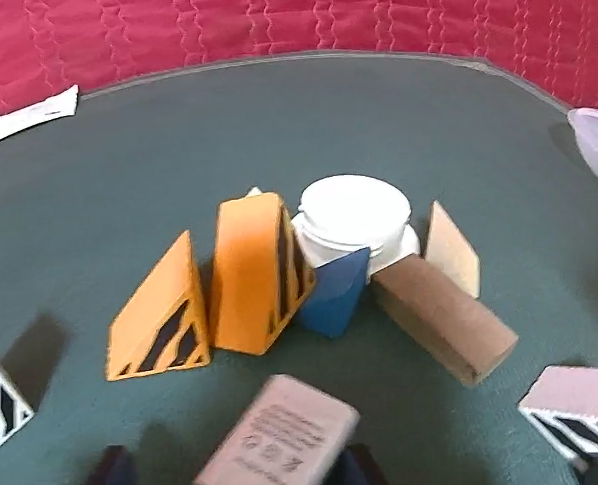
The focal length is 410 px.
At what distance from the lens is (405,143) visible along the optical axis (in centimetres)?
30.2

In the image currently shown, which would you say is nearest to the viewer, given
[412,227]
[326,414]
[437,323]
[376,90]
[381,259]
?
[326,414]

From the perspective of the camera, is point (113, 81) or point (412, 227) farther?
point (113, 81)

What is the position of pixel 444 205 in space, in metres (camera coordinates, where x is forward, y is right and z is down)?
(0.233, 0.085, -0.025)

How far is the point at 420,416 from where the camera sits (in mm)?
128

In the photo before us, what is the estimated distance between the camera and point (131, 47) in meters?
0.508

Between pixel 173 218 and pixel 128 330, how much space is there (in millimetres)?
94

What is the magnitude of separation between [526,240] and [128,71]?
537mm

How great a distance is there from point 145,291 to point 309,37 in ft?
1.823

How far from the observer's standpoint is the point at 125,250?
20.3cm

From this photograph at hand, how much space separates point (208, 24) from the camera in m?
0.528

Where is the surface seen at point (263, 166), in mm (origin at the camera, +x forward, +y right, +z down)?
(269, -22, -51)

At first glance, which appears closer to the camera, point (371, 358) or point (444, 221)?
point (371, 358)

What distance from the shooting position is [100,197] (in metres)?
0.250

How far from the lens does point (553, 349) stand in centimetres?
15.1

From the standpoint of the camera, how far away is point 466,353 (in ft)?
0.440

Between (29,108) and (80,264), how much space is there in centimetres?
40.7

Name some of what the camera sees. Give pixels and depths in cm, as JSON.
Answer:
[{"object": "brown wooden block", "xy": [445, 316], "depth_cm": 14.7}, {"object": "green table", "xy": [103, 209], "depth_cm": 23.8}, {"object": "pale wedge", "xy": [452, 249], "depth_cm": 17.5}, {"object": "blue block", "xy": [334, 296], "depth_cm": 15.1}, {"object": "grey plug charger", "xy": [277, 470], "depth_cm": 9.4}, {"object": "white jar", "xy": [354, 222], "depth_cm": 17.8}]
